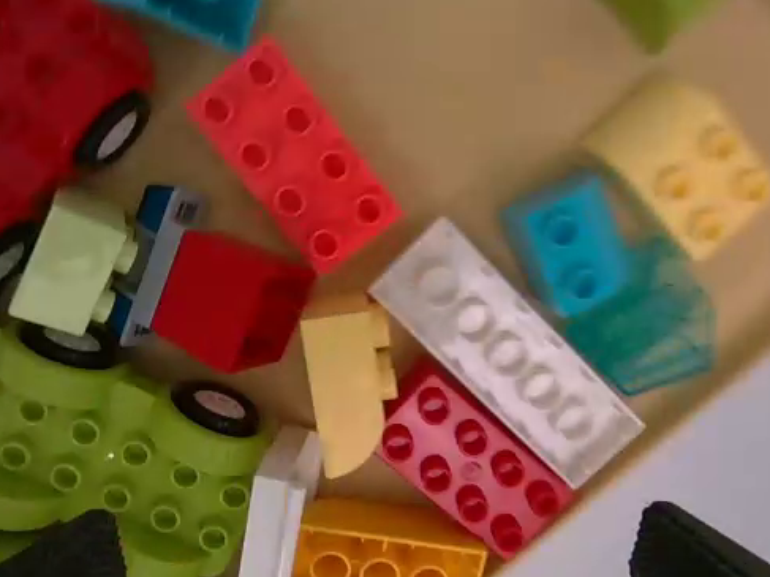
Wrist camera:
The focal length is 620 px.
<question>Which way, rightward or leftward in the camera's view, must the pale yellow block seen at (682, 162) be slid to knock into the crimson brick seen at (470, 460)?</question>
<answer>leftward</answer>
<question>Which side of the blue brick seen at (565, 242), left or right as the camera sees it, would you poke so that it slides closer to the orange block seen at (389, 568)?</question>
<answer>right</answer>
<question>Does the right half of the photo contain less or more of the pale yellow block seen at (682, 162) than the left half?</question>
<answer>more</answer>
<question>If the image were flipped only top to bottom, which side of the blue brick seen at (565, 242) would the orange block seen at (389, 568) be on, right or left?</question>
<answer>left</answer>
<question>If paint floods the photo upward from the bottom, does the orange block seen at (389, 568) stay clear of it longer than the pale yellow block seen at (682, 162)?</question>
<answer>no</answer>
